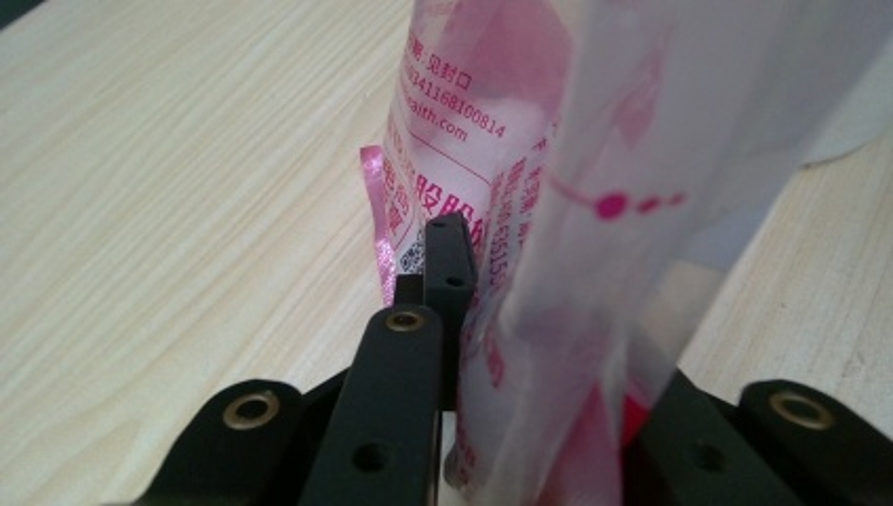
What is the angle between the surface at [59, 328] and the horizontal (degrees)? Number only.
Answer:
0
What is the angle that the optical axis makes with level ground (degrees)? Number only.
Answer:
57
